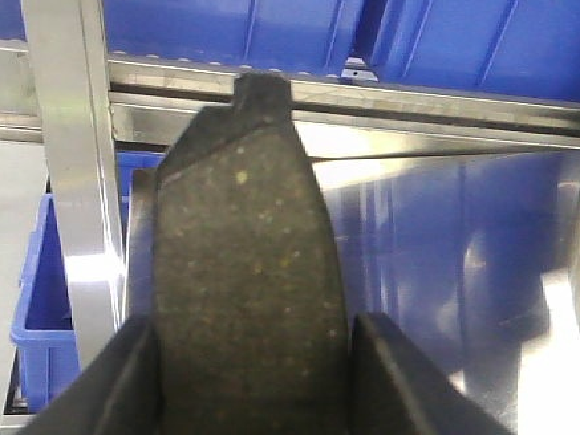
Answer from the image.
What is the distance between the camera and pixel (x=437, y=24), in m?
0.745
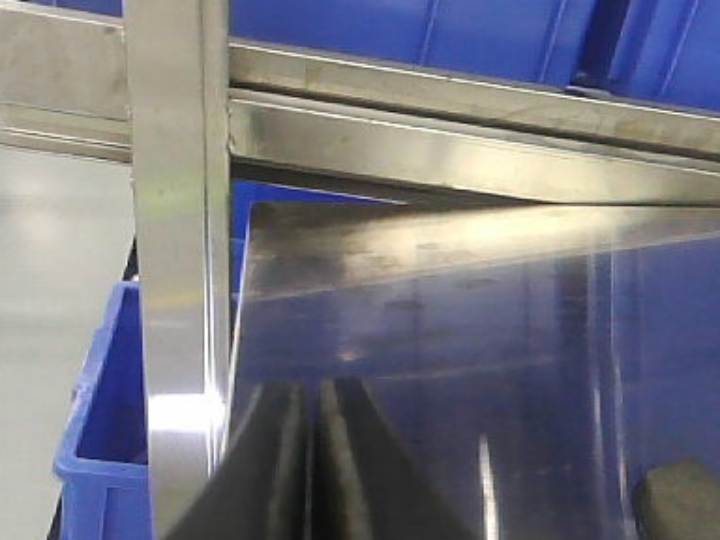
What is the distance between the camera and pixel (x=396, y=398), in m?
0.424
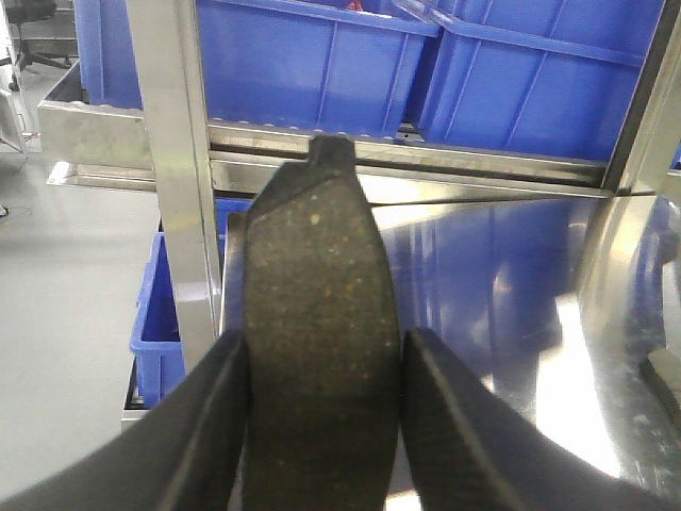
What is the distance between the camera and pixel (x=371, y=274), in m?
0.109
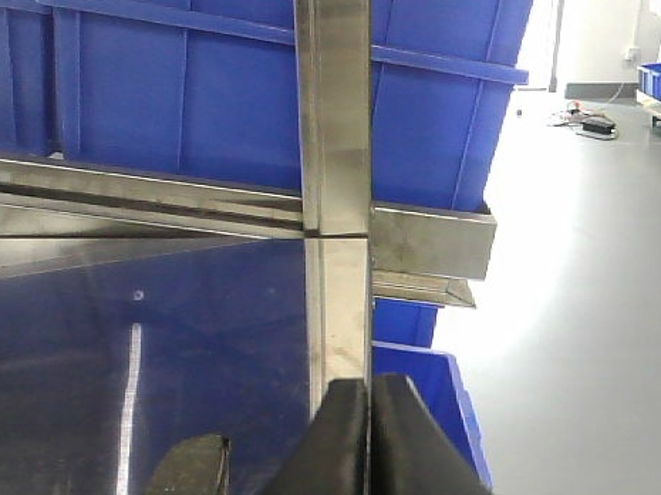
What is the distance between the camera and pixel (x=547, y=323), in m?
2.434
